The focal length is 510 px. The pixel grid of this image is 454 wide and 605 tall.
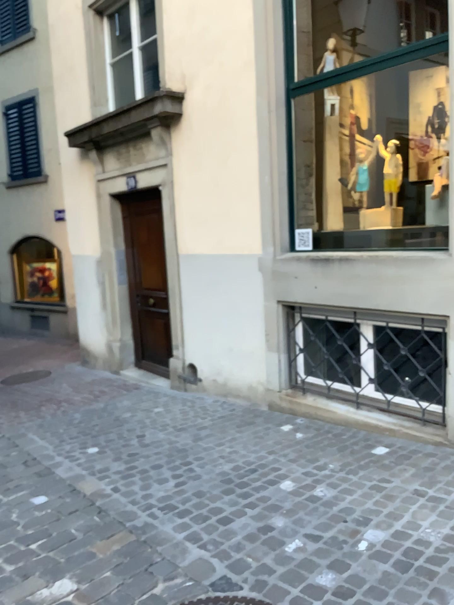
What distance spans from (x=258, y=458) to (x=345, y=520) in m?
0.97

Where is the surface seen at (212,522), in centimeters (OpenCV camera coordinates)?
(-7, 121, 272)

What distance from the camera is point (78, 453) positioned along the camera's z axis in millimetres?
3895

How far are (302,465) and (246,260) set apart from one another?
2030mm

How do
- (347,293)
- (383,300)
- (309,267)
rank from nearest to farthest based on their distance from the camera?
1. (383,300)
2. (347,293)
3. (309,267)

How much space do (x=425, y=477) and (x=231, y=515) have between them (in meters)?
1.14

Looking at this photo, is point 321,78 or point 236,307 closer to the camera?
point 321,78

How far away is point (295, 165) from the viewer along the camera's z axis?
4.78m

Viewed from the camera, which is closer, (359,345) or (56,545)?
(56,545)

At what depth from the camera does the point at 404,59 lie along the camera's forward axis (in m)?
3.51

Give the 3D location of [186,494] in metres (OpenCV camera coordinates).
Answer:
(-0.24, 1.20, 3.07)

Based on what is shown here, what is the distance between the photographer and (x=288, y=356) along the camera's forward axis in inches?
179

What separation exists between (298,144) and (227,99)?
31.1 inches

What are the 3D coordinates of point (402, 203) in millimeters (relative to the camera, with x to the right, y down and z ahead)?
(1361, -717, 3938)

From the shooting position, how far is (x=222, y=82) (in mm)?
4648

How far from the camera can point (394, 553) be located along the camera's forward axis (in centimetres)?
230

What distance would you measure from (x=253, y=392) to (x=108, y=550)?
2460 mm

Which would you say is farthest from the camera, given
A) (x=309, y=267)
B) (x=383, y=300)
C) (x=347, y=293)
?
(x=309, y=267)

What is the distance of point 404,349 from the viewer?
3.69 meters

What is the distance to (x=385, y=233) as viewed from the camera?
3.94 m

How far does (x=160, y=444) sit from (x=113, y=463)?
0.43 metres

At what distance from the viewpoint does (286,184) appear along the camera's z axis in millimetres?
4332

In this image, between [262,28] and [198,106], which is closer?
[262,28]
